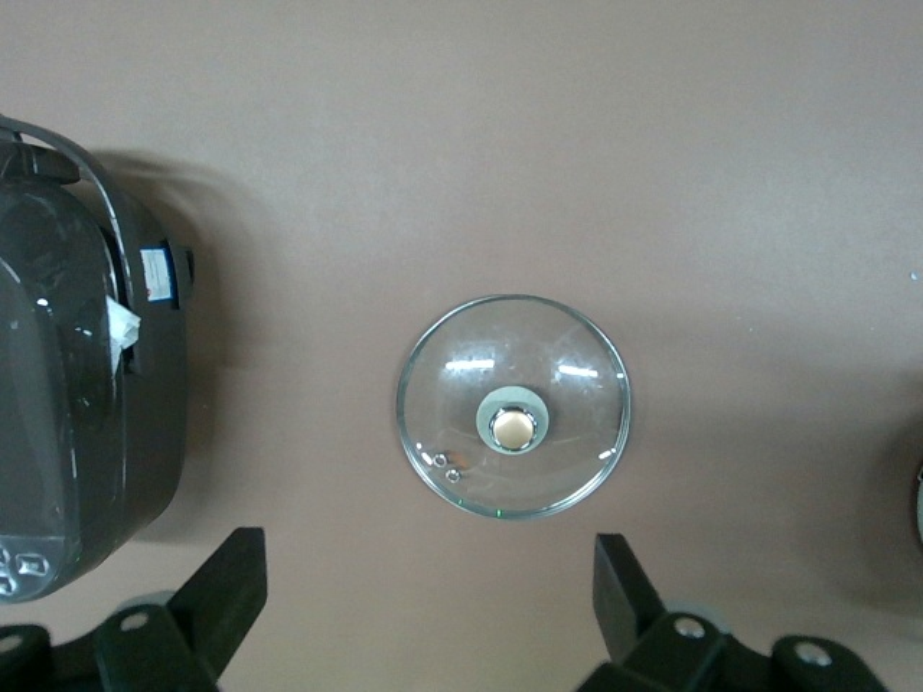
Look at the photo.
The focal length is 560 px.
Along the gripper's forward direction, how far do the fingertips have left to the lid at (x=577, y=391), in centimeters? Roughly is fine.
41 cm

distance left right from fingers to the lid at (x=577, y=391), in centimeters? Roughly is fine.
Right by 12 cm

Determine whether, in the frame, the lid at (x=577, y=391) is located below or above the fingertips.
Above

